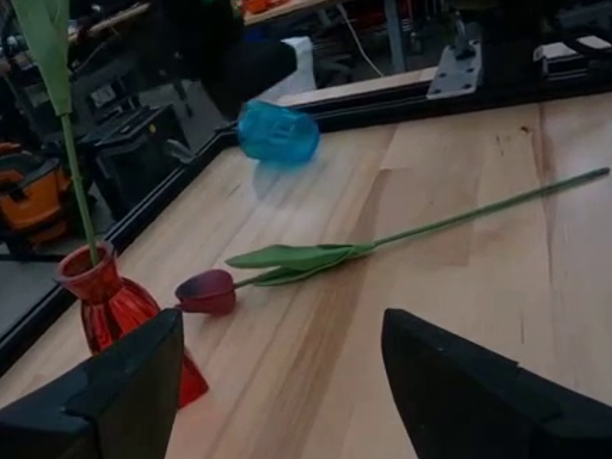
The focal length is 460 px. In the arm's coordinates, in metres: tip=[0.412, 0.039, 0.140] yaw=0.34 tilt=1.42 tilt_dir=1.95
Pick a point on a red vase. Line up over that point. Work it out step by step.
Red vase: at (120, 306)
Spot straight below the gripper: below the image
Offset right in the image ≈ -0.103 m
Offset up in the image ≈ 0.125 m
Image right, in the arm's axes = (cos(yaw), sin(yaw)) = (cos(0.34), sin(0.34)) = (0.943, 0.333)
Image up, in the arm's axes = (-sin(yaw), cos(yaw)) = (-0.333, 0.943)
Move = offset right · image right + offset up · image up = -0.103 · (0.943, 0.333) + 0.125 · (-0.333, 0.943) = (-0.139, 0.084) m
Target = tip + move = (0.412, 0.039) + (-0.139, 0.084) = (0.273, 0.123) m
Length of the move = √((-0.139)² + 0.084²) = 0.162 m
Lined up before moving (within 0.02 m)? 0.162 ≥ 0.02, so no
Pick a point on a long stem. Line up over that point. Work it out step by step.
Long stem: at (577, 180)
Spot straight below the gripper: below the image
Offset right in the image ≈ 0.213 m
Offset up in the image ≈ 0.236 m
Image right, in the arm's axes = (cos(yaw), sin(yaw)) = (cos(0.34), sin(0.34)) = (0.943, 0.333)
Image up, in the arm's axes = (-sin(yaw), cos(yaw)) = (-0.333, 0.943)
Move = offset right · image right + offset up · image up = 0.213 · (0.943, 0.333) + 0.236 · (-0.333, 0.943) = (0.122, 0.293) m
Target = tip + move = (0.412, 0.039) + (0.122, 0.293) = (0.534, 0.332) m
Length of the move = √(0.122² + 0.293²) = 0.317 m
Lined up before moving (within 0.02 m)? 0.317 ≥ 0.02, so no
